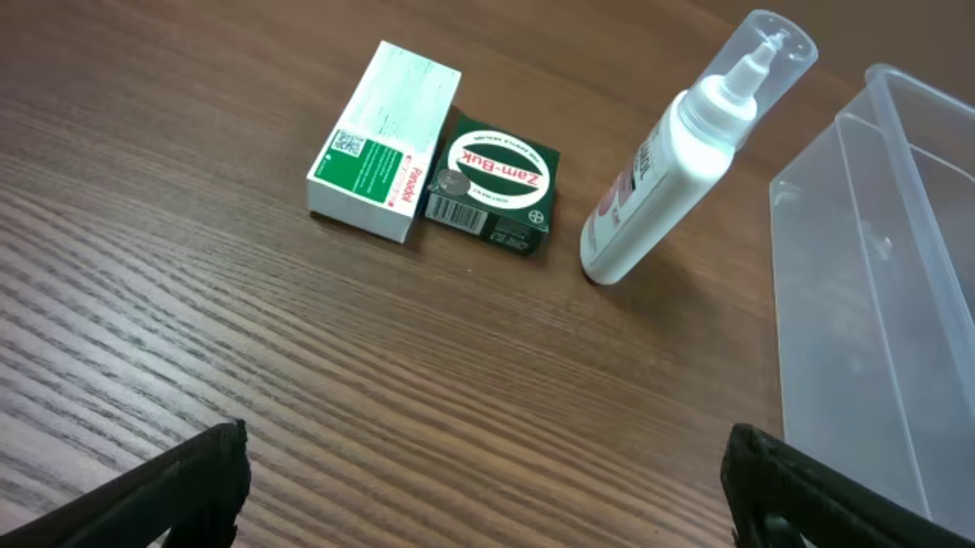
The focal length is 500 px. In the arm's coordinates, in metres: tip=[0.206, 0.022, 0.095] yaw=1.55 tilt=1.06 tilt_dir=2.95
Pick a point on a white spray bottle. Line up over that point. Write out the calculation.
White spray bottle: pixel (686, 154)
Going straight down, the gripper lands at: (396, 520)
Error right in the image ~ 0.089 m
Error up in the image ~ 0.127 m
Image right, in the arm's axes = (cos(yaw), sin(yaw)) = (cos(1.55), sin(1.55)) = (0.021, 1.000)
Image up, in the arm's axes = (-sin(yaw), cos(yaw)) = (-1.000, 0.021)
Move = error right * image right + error up * image up = 0.089 * (0.021, 1.000) + 0.127 * (-1.000, 0.021) = (-0.125, 0.092) m
Target = tip + move = (0.206, 0.022) + (-0.125, 0.092) = (0.081, 0.114) m
Distance to move = sqrt((-0.125)**2 + 0.092**2) = 0.155 m
Lined up before moving (within 0.02 m)? 0.155 >= 0.02, so no
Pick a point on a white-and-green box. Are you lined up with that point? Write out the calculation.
White-and-green box: pixel (370, 168)
Going straight down, the gripper lands at: (396, 520)
Error right in the image ~ -0.032 m
Error up in the image ~ 0.147 m
Image right, in the arm's axes = (cos(yaw), sin(yaw)) = (cos(1.55), sin(1.55)) = (0.021, 1.000)
Image up, in the arm's axes = (-sin(yaw), cos(yaw)) = (-1.000, 0.021)
Move = error right * image right + error up * image up = -0.032 * (0.021, 1.000) + 0.147 * (-1.000, 0.021) = (-0.148, -0.029) m
Target = tip + move = (0.206, 0.022) + (-0.148, -0.029) = (0.058, -0.007) m
Distance to move = sqrt((-0.148)**2 + (-0.029)**2) = 0.151 m
Lined up (within 0.02 m)? 0.151 >= 0.02, so no
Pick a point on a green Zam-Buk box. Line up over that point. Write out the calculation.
Green Zam-Buk box: pixel (492, 184)
Going straight down, the gripper lands at: (396, 520)
Error right in the image ~ 0.030 m
Error up in the image ~ 0.156 m
Image right, in the arm's axes = (cos(yaw), sin(yaw)) = (cos(1.55), sin(1.55)) = (0.021, 1.000)
Image up, in the arm's axes = (-sin(yaw), cos(yaw)) = (-1.000, 0.021)
Move = error right * image right + error up * image up = 0.030 * (0.021, 1.000) + 0.156 * (-1.000, 0.021) = (-0.155, 0.033) m
Target = tip + move = (0.206, 0.022) + (-0.155, 0.033) = (0.051, 0.055) m
Distance to move = sqrt((-0.155)**2 + 0.033**2) = 0.158 m
Lined up before moving (within 0.02 m)? 0.158 >= 0.02, so no
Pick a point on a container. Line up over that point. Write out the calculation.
Container: pixel (872, 192)
Going straight down, the gripper lands at: (396, 520)
Error right in the image ~ 0.222 m
Error up in the image ~ 0.156 m
Image right, in the arm's axes = (cos(yaw), sin(yaw)) = (cos(1.55), sin(1.55)) = (0.021, 1.000)
Image up, in the arm's axes = (-sin(yaw), cos(yaw)) = (-1.000, 0.021)
Move = error right * image right + error up * image up = 0.222 * (0.021, 1.000) + 0.156 * (-1.000, 0.021) = (-0.151, 0.225) m
Target = tip + move = (0.206, 0.022) + (-0.151, 0.225) = (0.055, 0.247) m
Distance to move = sqrt((-0.151)**2 + 0.225**2) = 0.271 m
Lined up before moving (within 0.02 m)? 0.271 >= 0.02, so no
